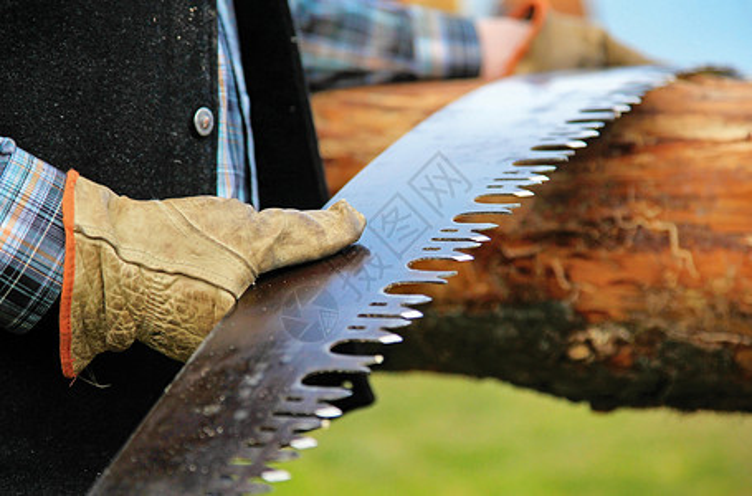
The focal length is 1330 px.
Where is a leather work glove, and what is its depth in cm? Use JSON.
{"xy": [172, 263], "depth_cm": 81.7}
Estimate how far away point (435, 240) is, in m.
0.91
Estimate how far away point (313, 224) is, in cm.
86.2
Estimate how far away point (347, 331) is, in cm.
81.7
